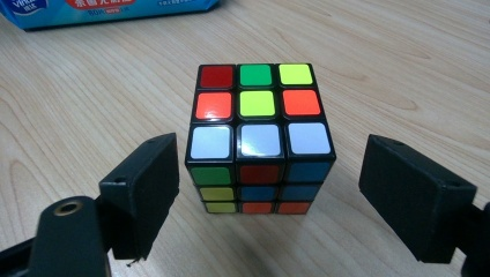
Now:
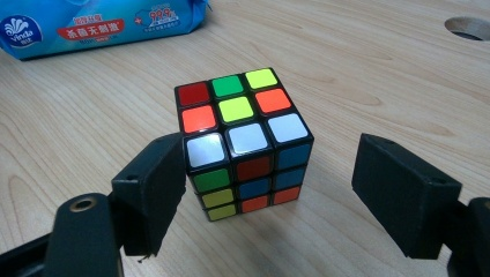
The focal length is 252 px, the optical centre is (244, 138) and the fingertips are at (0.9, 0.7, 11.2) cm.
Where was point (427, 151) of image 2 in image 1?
[468, 167]
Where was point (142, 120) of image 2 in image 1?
[155, 108]
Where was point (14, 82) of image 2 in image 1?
[17, 55]
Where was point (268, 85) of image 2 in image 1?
[301, 84]
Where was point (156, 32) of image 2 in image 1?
[171, 7]
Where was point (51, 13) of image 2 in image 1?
out of view
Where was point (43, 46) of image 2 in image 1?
[48, 15]
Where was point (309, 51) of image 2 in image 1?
[338, 43]
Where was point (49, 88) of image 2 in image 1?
[54, 64]
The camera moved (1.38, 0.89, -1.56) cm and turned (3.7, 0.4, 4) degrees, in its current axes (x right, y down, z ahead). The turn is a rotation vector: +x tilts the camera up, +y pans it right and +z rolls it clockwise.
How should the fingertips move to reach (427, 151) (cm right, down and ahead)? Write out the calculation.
Same point in image 1: (468, 167)
Lens distortion: small
With the camera's turn undone = (468, 167) rotated by (-3.7, -0.4, -4) degrees = (469, 168)
Parallax in x = 469 - 427 = 42 px
Pixels from centre = 469 - 244 = 225 px
Depth = (focal length * move right - pixels from centre * move ahead) / parallax = (252 * 1.38 - 225 * (-1.56)) / 42 = (347.76 - (-351)) / 42 = 698.76 / 42 = 16.6 cm
Right of the camera = (x - centre x) * depth / focal length = (427 - 244) * 16.6 / 252 = 12.1 cm
Down from the camera = (y - centre y) * depth / focal length = (151 - 138) * 16.6 / 252 = 0.9 cm
From the fingertips = (right, down, depth) - fingertips = (12.1, 0.9, 16.6) - (0.9, 0.7, 11.2) = (11.2, 0.2, 5.4) cm
Would closing now pinch that exact spot? no
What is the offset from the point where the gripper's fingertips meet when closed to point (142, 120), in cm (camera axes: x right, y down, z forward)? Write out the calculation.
Same point in image 1: (155, 108)
Lens distortion: small
With the camera's turn undone = (155, 108) rotated by (-3.7, -0.4, -4) degrees = (152, 131)
Parallax in y = 131 - 120 = 11 px
Pixels from centre = 131 - 138 = -7 px
Depth = (focal length * move down - pixels from centre * move ahead) / parallax = (252 * 0.89 - (-7) * (-1.56)) / 11 = (224.28 - 10.92) / 11 = 213.36 / 11 = 19.4 cm
Right of the camera = (x - centre x) * depth / focal length = (142 - 244) * 19.4 / 252 = -7.9 cm
Down from the camera = (y - centre y) * depth / focal length = (120 - 138) * 19.4 / 252 = -1.4 cm
From the fingertips = (right, down, depth) - fingertips = (-7.9, -1.4, 19.4) - (0.9, 0.7, 11.2) = (-8.8, -2.1, 8.2) cm
Would closing now pinch that exact spot? no
